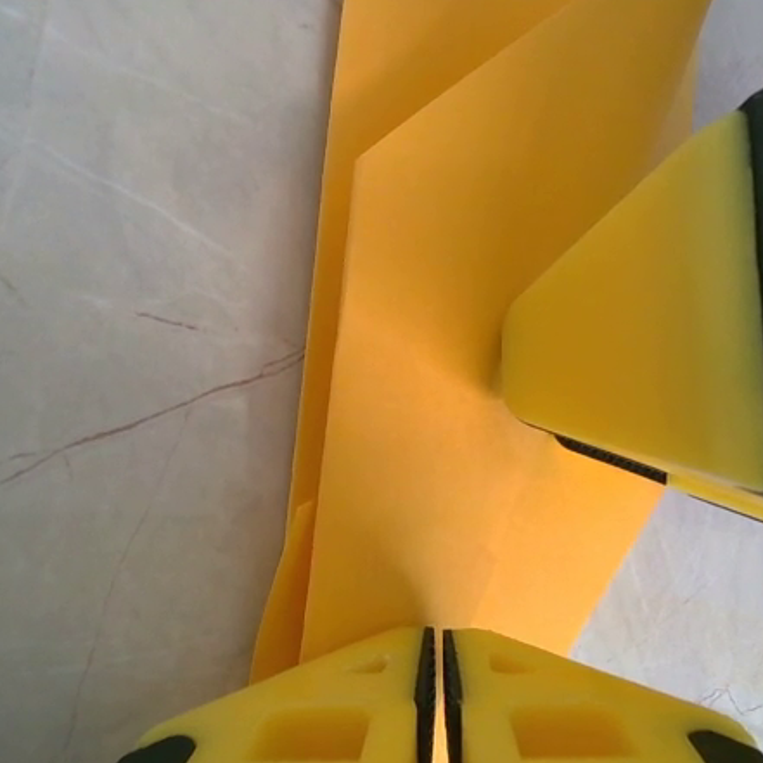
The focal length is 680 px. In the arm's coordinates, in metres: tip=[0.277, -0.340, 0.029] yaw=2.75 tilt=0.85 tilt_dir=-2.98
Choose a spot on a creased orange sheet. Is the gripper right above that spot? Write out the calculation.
Creased orange sheet: at (502, 113)
Spot straight below the gripper: (387, 640)
Gap right in the image ≈ 0.018 m
Gap up in the image ≈ 0.079 m
Image right, in the arm's axes = (cos(yaw), sin(yaw)) = (cos(2.75), sin(2.75)) = (-0.924, 0.382)
Image up, in the arm's axes = (-sin(yaw), cos(yaw)) = (-0.382, -0.924)
Move = gap right × image right + gap up × image up = 0.018 × (-0.924, 0.382) + 0.079 × (-0.382, -0.924) = (-0.047, -0.066) m
Target = tip + move = (0.277, -0.340) + (-0.047, -0.066) = (0.230, -0.406) m
Length of the move = √((-0.047)² + (-0.066)²) = 0.081 m
Lined up (within 0.02 m)? 0.081 ≥ 0.02, so no
